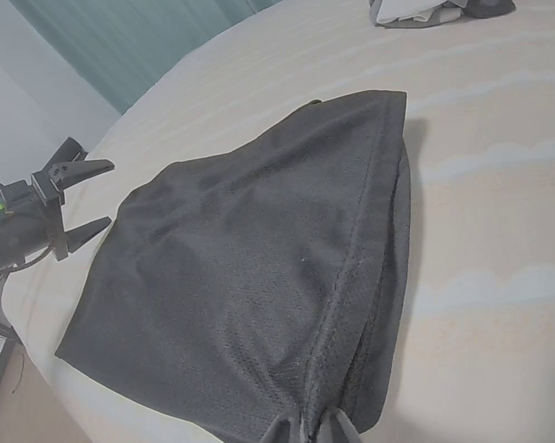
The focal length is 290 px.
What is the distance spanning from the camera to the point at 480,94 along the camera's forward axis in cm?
16.6

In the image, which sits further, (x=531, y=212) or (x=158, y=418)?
(x=158, y=418)

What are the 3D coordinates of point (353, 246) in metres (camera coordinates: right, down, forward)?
(0.032, 0.010, 0.121)

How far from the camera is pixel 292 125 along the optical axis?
206 mm

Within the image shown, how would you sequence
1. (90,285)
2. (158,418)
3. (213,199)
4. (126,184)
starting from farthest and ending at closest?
(126,184)
(90,285)
(213,199)
(158,418)

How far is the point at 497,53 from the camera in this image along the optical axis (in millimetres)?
185

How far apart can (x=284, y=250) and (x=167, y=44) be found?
2.150 metres

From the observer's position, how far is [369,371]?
0.096 meters

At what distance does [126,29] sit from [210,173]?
2.196m

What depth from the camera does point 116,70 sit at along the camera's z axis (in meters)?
2.031

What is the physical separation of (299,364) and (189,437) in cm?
8.0

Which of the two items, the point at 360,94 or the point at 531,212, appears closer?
the point at 531,212

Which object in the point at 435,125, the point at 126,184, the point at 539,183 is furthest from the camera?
the point at 126,184

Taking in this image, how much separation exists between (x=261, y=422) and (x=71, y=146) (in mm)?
2740

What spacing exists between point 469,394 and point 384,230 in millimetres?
76

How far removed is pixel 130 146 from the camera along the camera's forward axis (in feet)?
2.119

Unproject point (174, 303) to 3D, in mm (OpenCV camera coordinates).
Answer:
(-65, 49, 171)

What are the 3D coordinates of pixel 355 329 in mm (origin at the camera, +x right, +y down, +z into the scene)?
(29, 41, 103)

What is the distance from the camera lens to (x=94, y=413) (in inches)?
7.00

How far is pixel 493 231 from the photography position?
4.31 inches

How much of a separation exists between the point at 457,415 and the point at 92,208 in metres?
0.616

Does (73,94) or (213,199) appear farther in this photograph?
(73,94)

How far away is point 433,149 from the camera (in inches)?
6.22
